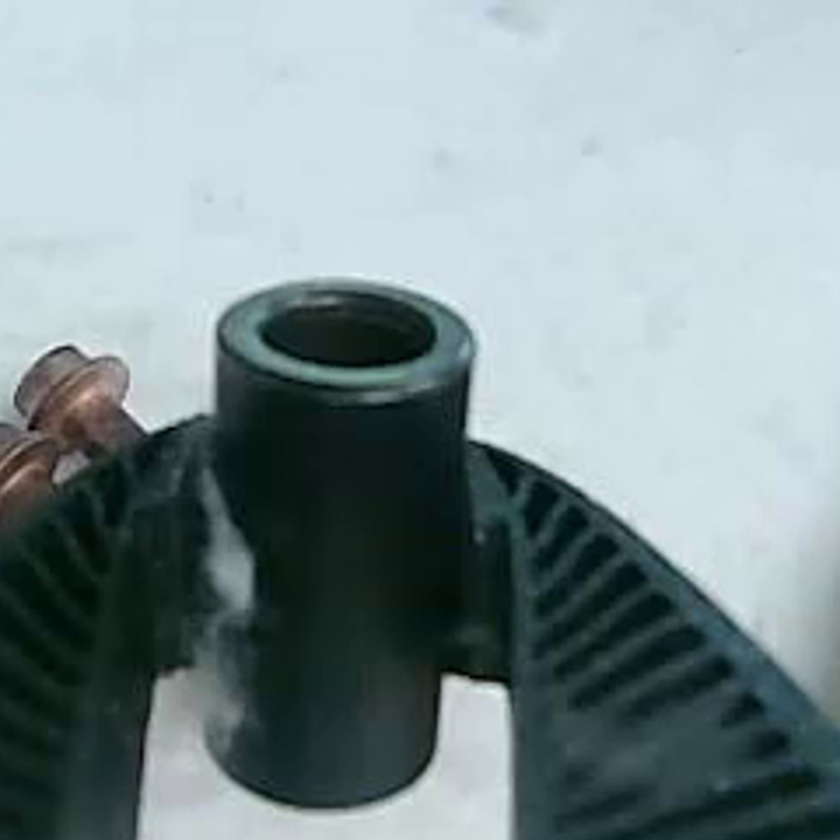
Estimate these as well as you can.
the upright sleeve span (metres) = 0.043
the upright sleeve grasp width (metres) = 0.022
